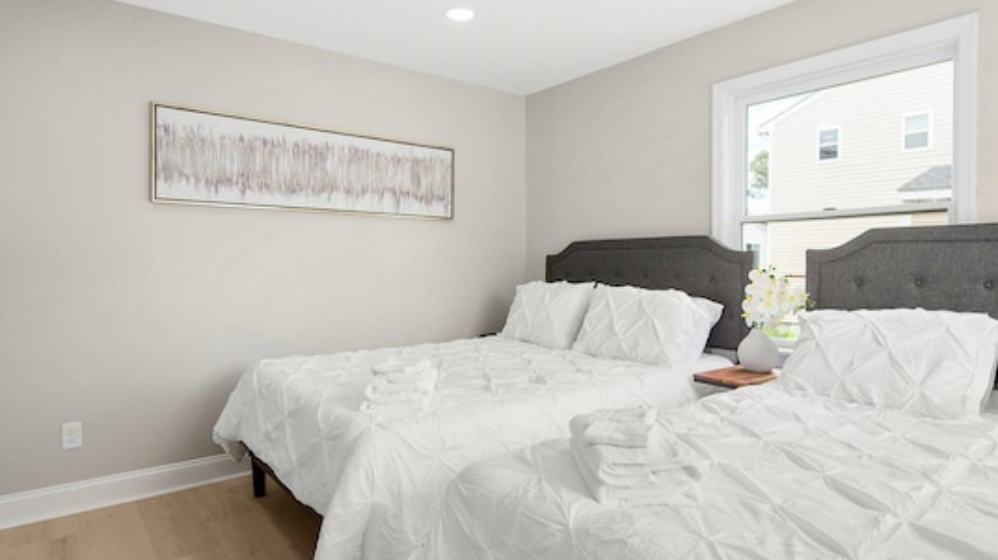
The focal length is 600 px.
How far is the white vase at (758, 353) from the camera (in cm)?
280.1
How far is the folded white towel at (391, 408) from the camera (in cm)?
207.0
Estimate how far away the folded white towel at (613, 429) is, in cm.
142.8
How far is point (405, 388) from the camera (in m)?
2.15
